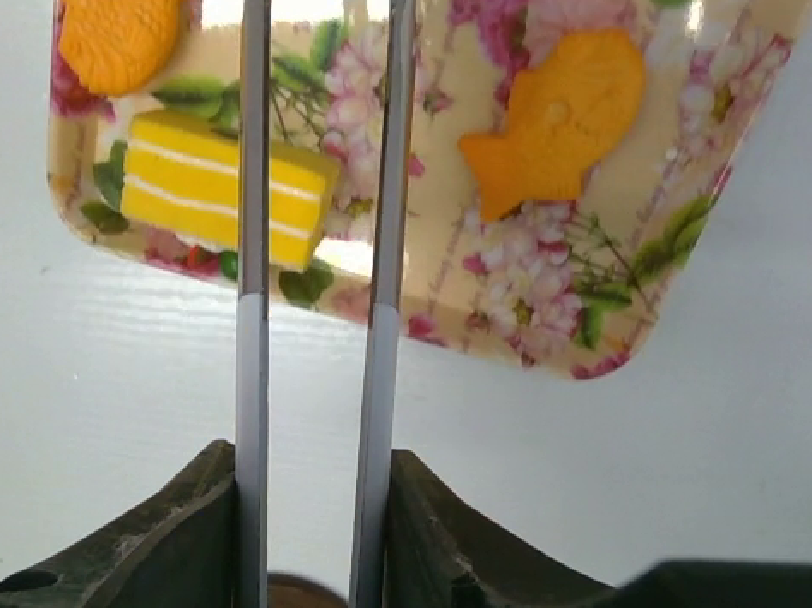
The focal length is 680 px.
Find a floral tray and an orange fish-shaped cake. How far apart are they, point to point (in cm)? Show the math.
Floral tray: pixel (557, 285), depth ≈ 23.3 cm
Orange fish-shaped cake: pixel (573, 105), depth ≈ 19.2 cm
Offset across the image ≈ 4.7 cm
Depth offset = 23.3 - 19.2 = 4.1 cm
Total distance = sqrt(offset across the image^2 + depth offset^2) = sqrt(4.7^2 + 4.1^2) = 6.2 cm
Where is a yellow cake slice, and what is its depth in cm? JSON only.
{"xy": [180, 189], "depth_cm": 21.2}
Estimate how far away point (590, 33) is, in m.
0.187
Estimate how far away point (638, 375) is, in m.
0.245
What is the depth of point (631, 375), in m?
0.245
